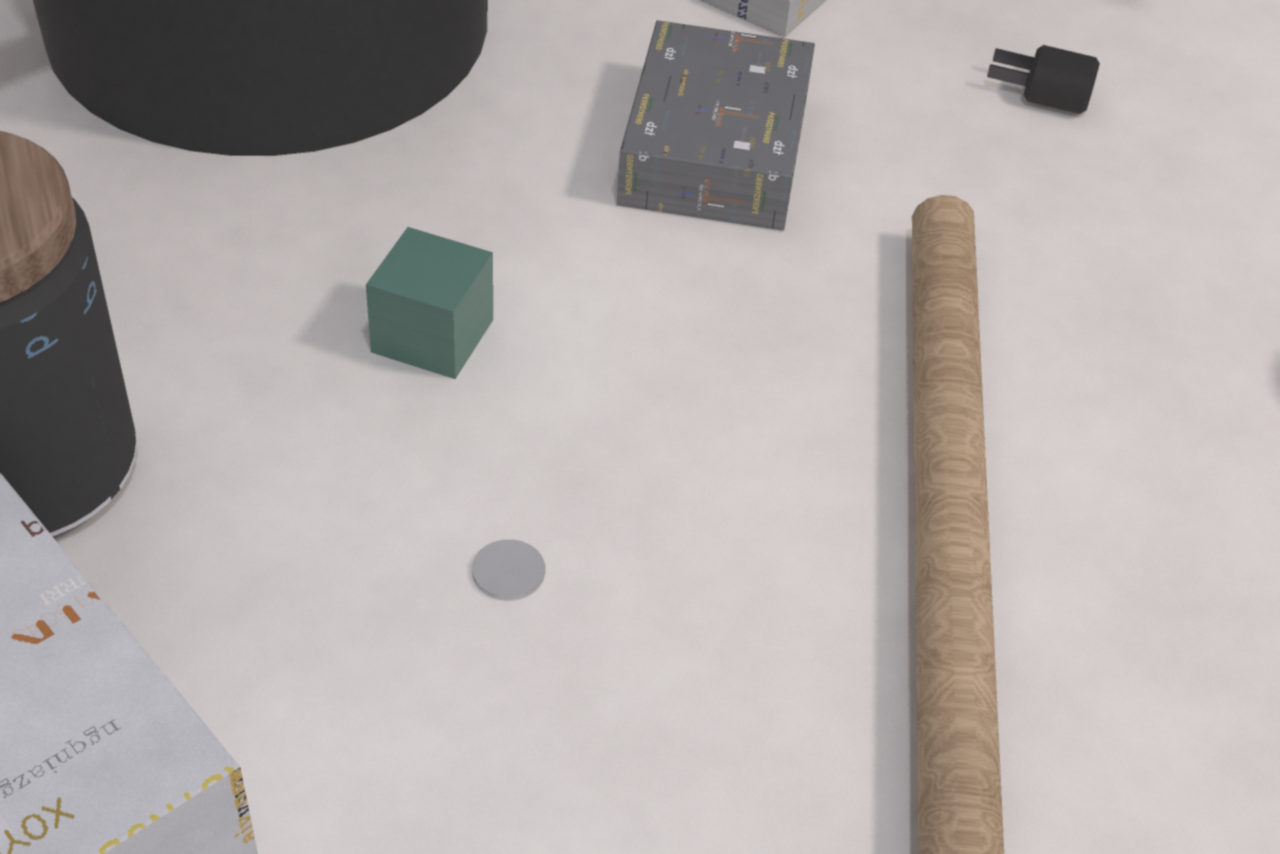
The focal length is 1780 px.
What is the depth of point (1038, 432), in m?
0.651
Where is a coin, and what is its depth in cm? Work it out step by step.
Location: (508, 569)
Edge pixels: (472, 570), (545, 570)
Size in the image = 545 - 472 = 73 px
True size ~ 2.4 cm
Depth = focal length * true size / size in the image = 1780 * 2.4 / 73 = 58.5 cm
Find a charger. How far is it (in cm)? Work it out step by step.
Location: (1050, 76)
Edge pixels: (1035, 103), (1049, 46)
Size in the image = sqrt((1049 - 1035)**2 + (103 - 46)**2) = 59 px
True size ~ 2.6 cm
Depth = focal length * true size / size in the image = 1780 * 2.6 / 59 = 78.4 cm
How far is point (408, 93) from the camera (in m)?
0.741
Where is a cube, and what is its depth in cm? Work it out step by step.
Location: (430, 302)
Edge pixels: (409, 364), (449, 239)
Size in the image = sqrt((449 - 409)**2 + (364 - 239)**2) = 131 px
True size ~ 4.8 cm
Depth = focal length * true size / size in the image = 1780 * 4.8 / 131 = 65.2 cm
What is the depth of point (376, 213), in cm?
71.1
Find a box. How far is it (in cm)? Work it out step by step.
Location: (716, 125)
Edge pixels: (631, 111), (799, 136)
Size in the image = sqrt((799 - 631)**2 + (136 - 111)**2) = 170 px
True size ~ 6.8 cm
Depth = focal length * true size / size in the image = 1780 * 6.8 / 170 = 71.2 cm
